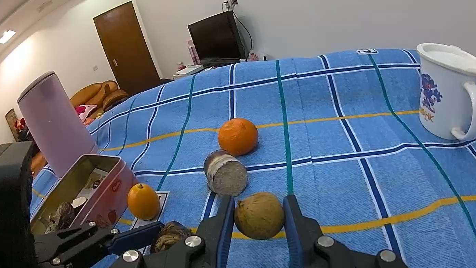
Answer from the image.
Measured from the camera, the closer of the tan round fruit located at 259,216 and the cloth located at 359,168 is the tan round fruit.
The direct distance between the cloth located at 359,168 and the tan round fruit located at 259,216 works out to 4.9 in.
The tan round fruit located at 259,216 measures 1.1 in across.
